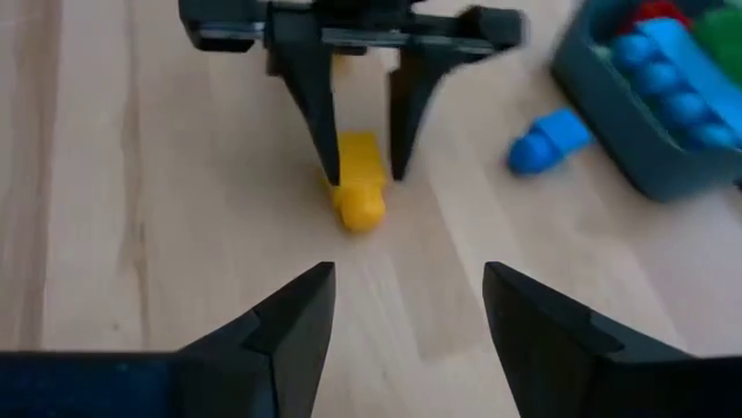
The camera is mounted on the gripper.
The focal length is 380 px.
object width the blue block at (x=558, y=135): 3.6 cm
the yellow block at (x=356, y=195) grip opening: 2.7 cm
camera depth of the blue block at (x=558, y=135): 27.8 cm
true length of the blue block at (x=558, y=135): 6.5 cm
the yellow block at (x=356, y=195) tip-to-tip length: 6.4 cm
